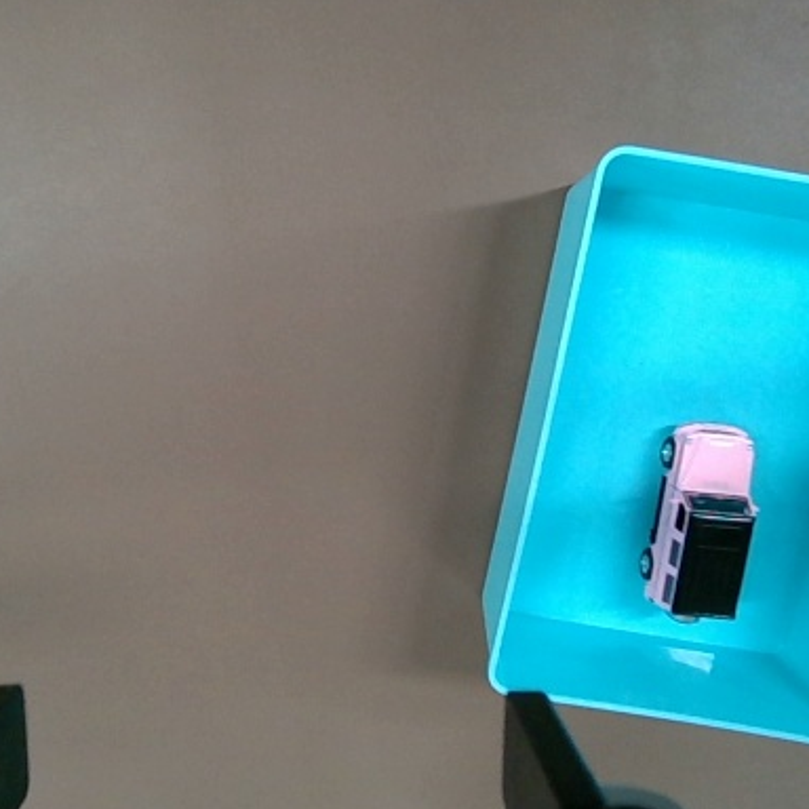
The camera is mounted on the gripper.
Operator: What's the camera depth reading for the pink jeep toy at x=694, y=561?
A) 514 millimetres
B) 251 millimetres
Robot: A)
Operator: Need the pink jeep toy at x=694, y=561's length.
A) 62 millimetres
B) 130 millimetres
Robot: B)
